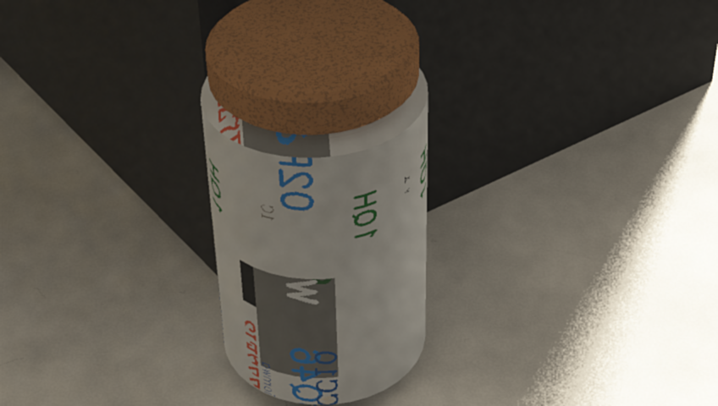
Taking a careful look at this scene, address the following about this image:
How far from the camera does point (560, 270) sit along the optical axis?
1.963 ft

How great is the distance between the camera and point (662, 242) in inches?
24.04

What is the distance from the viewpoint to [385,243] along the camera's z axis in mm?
501

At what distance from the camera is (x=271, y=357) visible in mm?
527

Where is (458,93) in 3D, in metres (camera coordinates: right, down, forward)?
(0.038, -0.042, 0.603)

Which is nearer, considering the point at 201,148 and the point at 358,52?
the point at 358,52

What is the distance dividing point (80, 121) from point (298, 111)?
0.22 metres

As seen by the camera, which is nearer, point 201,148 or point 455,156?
point 201,148

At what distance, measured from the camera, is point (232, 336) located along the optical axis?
1.769 feet

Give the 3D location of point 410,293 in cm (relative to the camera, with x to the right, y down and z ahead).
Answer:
(1.7, 3.0, 52.5)

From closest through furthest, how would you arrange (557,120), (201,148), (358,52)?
(358,52) < (201,148) < (557,120)

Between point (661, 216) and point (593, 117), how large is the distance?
6.0 centimetres

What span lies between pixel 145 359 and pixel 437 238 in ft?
0.42

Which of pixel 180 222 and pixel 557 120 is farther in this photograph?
pixel 557 120

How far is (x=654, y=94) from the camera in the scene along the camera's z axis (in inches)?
26.75

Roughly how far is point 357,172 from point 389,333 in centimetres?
7.3

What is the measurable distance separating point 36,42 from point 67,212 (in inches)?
3.33

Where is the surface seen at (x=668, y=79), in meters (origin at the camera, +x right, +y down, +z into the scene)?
(0.135, -0.054, 0.680)

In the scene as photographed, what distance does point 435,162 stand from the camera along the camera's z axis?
0.62 meters

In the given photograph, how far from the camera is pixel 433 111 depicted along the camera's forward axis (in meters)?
0.60

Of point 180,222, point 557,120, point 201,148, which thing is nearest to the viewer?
point 201,148

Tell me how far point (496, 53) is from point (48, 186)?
0.19 metres

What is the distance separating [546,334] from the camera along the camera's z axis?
570mm
